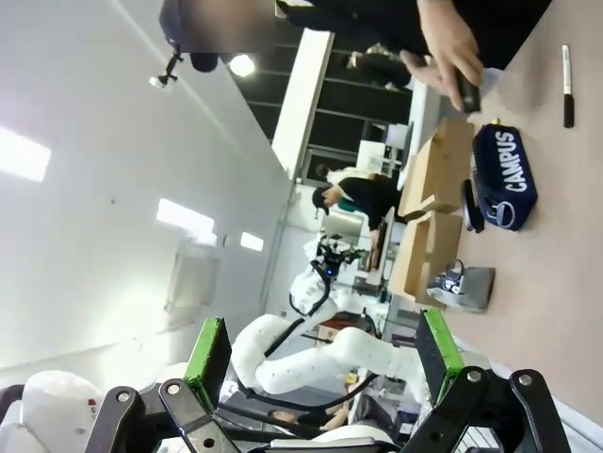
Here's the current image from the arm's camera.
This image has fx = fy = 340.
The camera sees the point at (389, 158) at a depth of 197.8 inches.
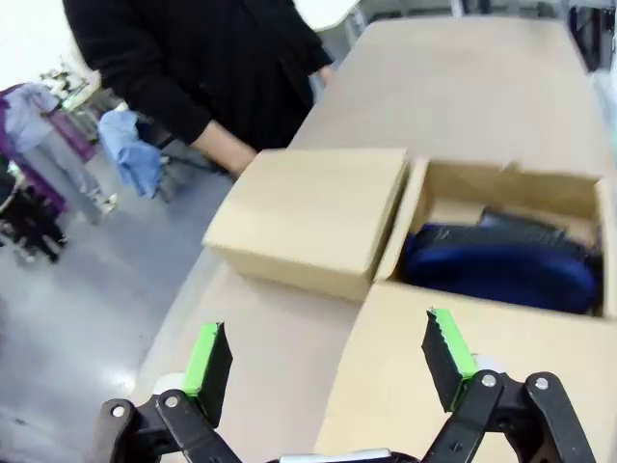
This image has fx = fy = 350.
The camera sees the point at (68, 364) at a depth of 69.4 inches.
